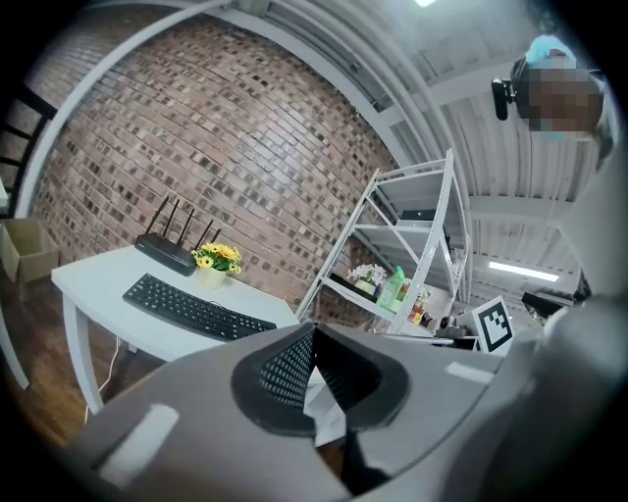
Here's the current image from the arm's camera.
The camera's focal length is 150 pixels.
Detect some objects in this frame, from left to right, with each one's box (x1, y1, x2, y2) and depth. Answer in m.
yellow flower pot: [196, 268, 227, 289]; 0.501 m
white metal shelf: [296, 150, 470, 338]; 0.507 m
white flower plant: [347, 264, 387, 286]; 0.740 m
yellow flower pot: [355, 279, 376, 295]; 0.785 m
green plastic bottle: [376, 266, 405, 310]; 0.665 m

